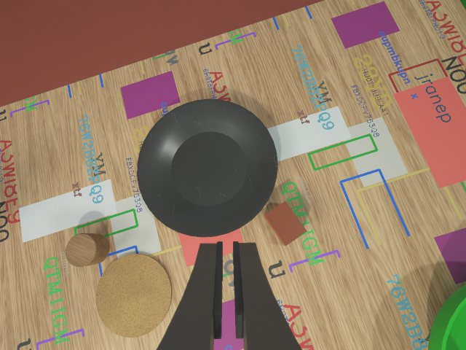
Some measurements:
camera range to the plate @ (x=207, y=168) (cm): 34.6
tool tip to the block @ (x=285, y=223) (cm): 19.8
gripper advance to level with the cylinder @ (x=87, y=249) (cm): 17.7
